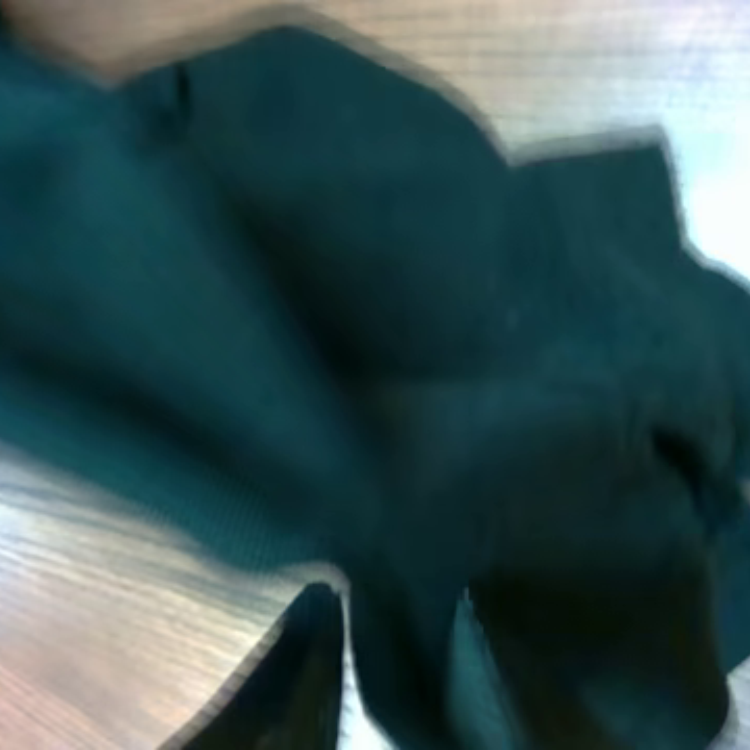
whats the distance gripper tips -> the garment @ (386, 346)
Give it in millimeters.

172

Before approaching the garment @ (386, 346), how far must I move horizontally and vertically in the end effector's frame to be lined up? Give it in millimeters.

left by 5 / down by 28

